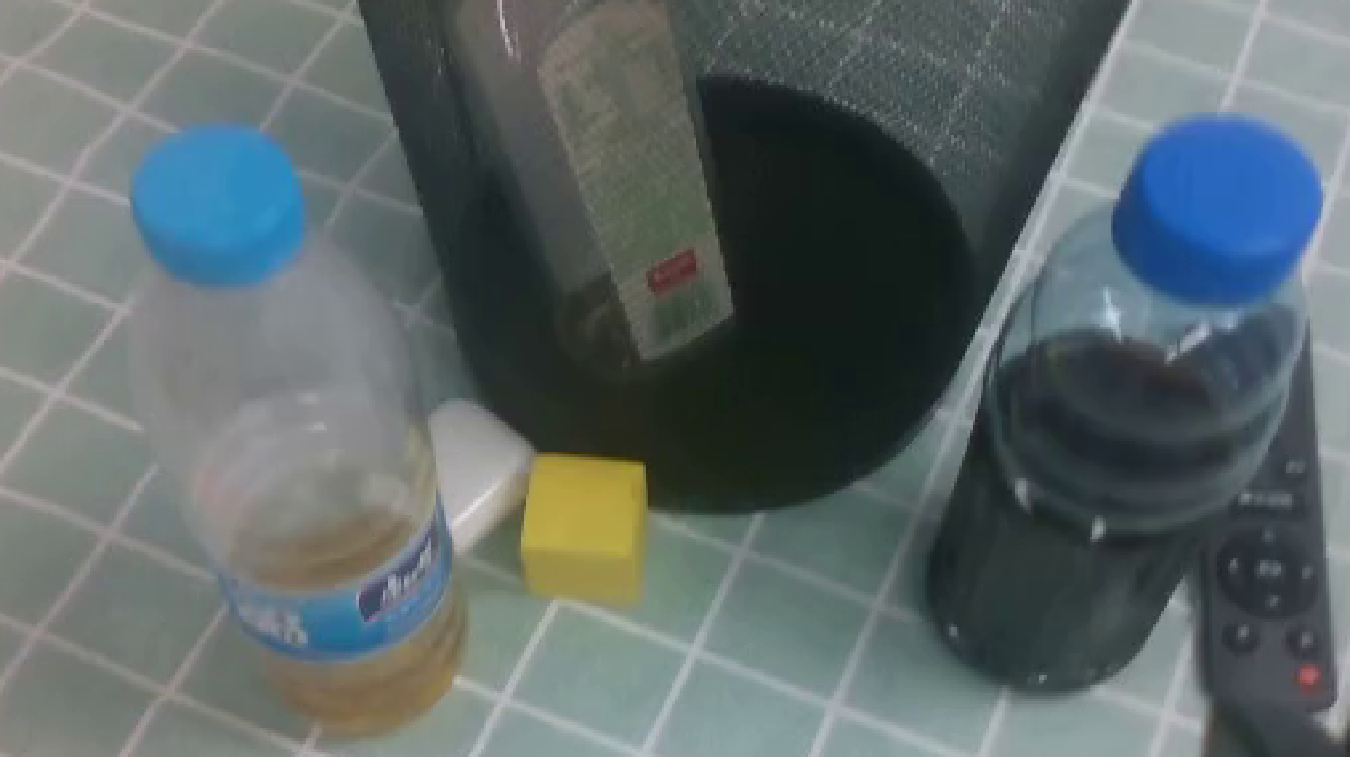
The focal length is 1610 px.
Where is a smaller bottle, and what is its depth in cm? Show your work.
Position in the image: (277, 394)
Endpoints: (169, 475), (412, 381)
Apparent size = √((412 − 169)² + (475 − 381)²) = 261 px
Actual size ≈ 6.5 cm
Distance from the camera = focal length × actual size ÷ apparent size = 1610 × 6.5 ÷ 261 = 40.1 cm
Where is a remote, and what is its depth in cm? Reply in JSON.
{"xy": [1263, 580], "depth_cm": 57.2}
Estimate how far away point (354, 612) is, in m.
0.47
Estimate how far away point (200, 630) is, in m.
0.60
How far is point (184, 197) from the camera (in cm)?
36.6
